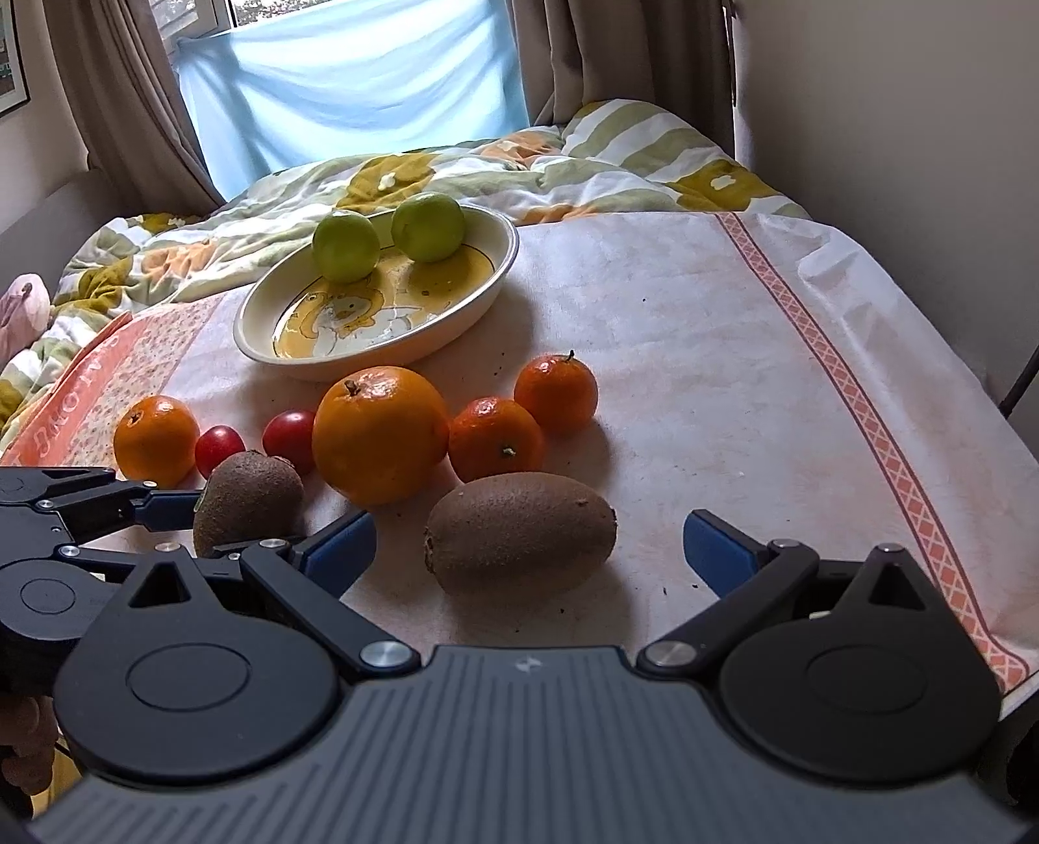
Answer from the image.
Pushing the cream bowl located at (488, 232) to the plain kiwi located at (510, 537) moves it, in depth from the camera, closer
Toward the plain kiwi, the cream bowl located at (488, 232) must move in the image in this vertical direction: down.
